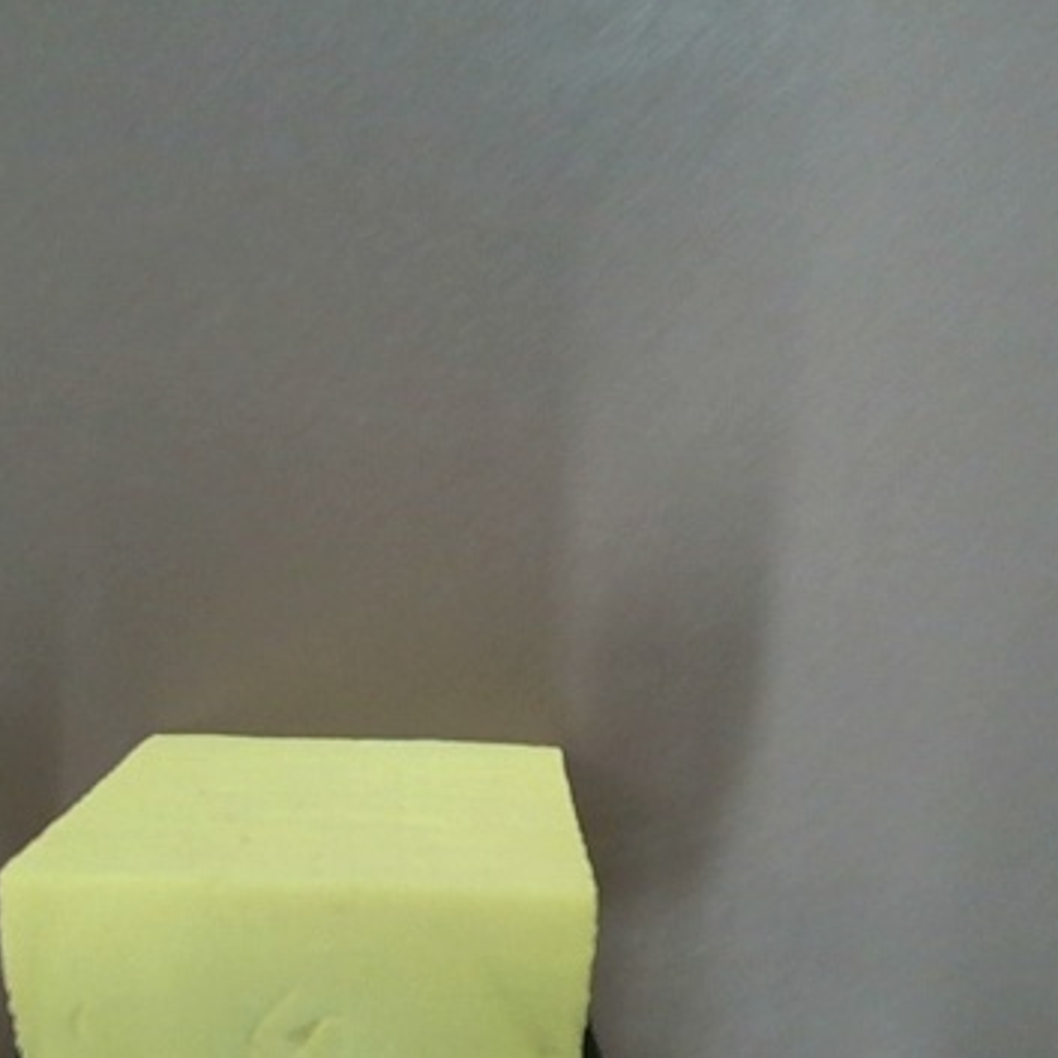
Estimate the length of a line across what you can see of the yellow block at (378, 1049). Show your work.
Physical size ≈ 5.9 cm
Edges: (22, 1049), (576, 1049)
Apparent size = 576 − 22 = 554 px
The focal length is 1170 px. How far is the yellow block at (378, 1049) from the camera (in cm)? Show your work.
Distance from the camera = focal length × physical size ÷ apparent size = 1170 × 5.9 ÷ 554 = 12.5 cm
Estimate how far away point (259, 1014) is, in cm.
12.0
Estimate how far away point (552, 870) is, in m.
0.122
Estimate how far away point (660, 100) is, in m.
0.159
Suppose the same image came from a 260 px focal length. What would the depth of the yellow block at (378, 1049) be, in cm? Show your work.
Distance from the camera = focal length × physical size ÷ apparent size = 260 × 5.9 ÷ 554 = 2.8 cm
